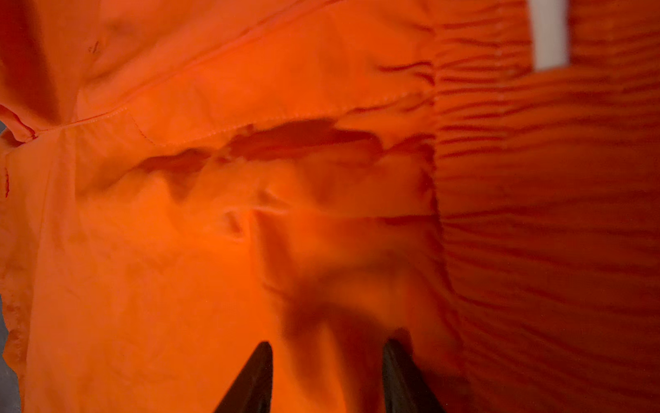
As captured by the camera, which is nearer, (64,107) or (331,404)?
(331,404)

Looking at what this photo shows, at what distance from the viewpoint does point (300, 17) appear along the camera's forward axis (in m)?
0.083

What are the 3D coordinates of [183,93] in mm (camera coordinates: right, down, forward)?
(-60, -44, 112)

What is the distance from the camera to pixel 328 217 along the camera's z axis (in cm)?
10.0

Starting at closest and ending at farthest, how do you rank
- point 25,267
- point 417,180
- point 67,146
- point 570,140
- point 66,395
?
1. point 570,140
2. point 417,180
3. point 67,146
4. point 66,395
5. point 25,267

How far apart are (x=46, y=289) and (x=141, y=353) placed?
0.122 m

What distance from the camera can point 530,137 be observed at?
6.8cm

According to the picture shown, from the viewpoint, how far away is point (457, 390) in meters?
0.090

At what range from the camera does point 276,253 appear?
109 millimetres

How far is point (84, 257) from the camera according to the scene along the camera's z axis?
17.5 cm

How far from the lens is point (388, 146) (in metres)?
0.089

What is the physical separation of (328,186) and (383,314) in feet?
0.152

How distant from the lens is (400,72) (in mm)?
76

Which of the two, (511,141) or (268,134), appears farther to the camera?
(268,134)

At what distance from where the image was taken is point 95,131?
155 millimetres

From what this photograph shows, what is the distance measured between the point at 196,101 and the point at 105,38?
0.292ft

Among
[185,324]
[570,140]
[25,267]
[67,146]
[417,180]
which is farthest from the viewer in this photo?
[25,267]

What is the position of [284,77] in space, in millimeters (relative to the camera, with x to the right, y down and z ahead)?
(-15, -40, 91)

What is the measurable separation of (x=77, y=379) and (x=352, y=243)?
238 mm

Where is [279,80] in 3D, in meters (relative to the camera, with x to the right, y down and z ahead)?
(-0.017, -0.040, 0.092)

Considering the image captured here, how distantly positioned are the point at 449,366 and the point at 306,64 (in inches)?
3.96

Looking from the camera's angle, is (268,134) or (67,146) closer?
(268,134)

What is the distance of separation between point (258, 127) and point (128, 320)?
13.6 cm
